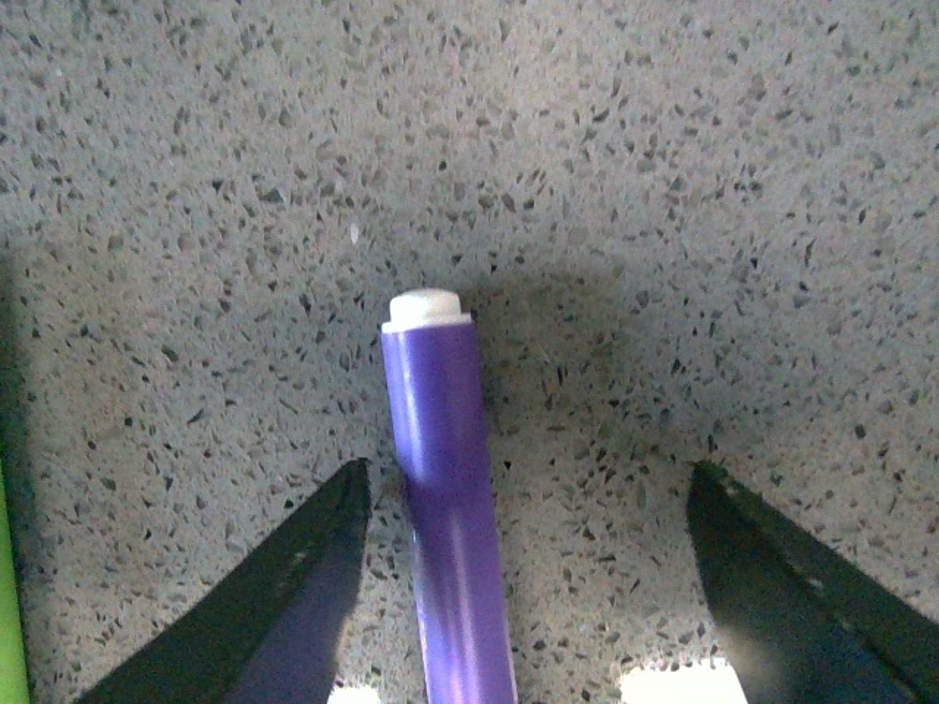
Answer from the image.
> Can you see if the purple pen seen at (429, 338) is left of the fingertips?
yep
> In the gripper's own frame, what's the up/down move from the current aim to the purple pen?
up: 2.7 centimetres
